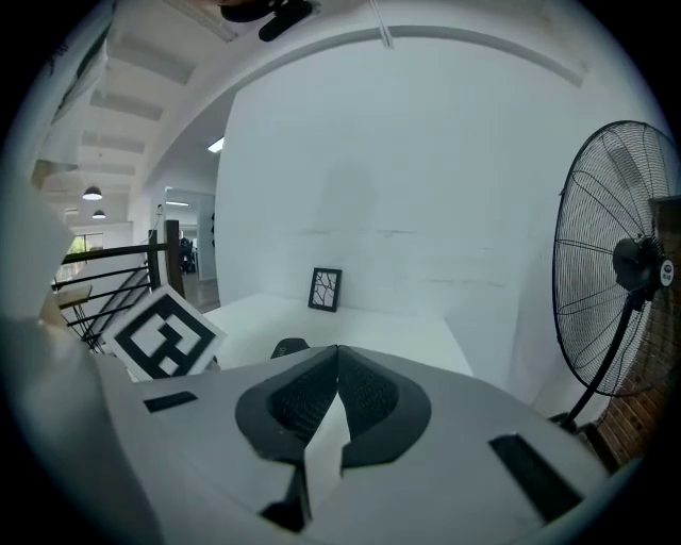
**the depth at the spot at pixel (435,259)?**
47.6 cm

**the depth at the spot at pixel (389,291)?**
54.0 cm

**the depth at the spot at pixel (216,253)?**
85.5 cm

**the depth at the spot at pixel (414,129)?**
42.8 cm

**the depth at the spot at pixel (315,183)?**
58.2 cm

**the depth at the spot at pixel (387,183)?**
49.5 cm

